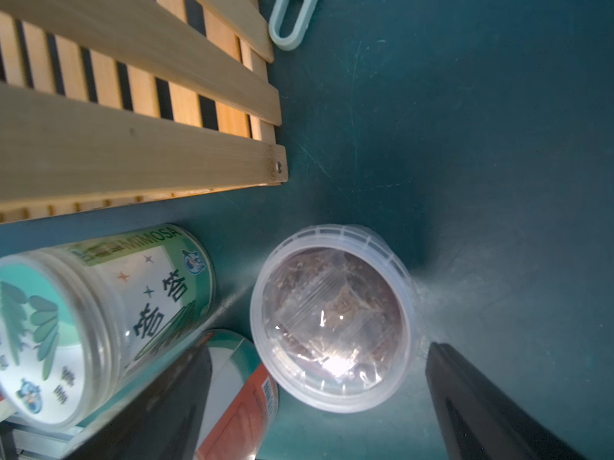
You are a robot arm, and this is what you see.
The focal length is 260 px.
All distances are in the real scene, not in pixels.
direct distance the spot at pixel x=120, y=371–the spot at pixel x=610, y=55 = 28.0 cm.
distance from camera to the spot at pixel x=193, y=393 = 9.5 cm.
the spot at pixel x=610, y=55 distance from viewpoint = 11.4 cm.
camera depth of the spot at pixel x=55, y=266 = 12.4 cm.
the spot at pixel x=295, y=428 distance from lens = 19.7 cm.
